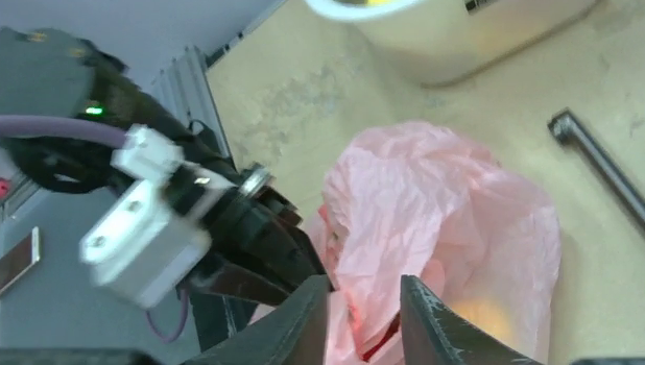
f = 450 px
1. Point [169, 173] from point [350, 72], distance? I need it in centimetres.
39.7
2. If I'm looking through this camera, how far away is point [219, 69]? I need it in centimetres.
71.6
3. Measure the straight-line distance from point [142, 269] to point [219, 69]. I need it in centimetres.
57.4
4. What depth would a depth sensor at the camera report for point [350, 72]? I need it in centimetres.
55.5
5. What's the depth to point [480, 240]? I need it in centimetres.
30.5
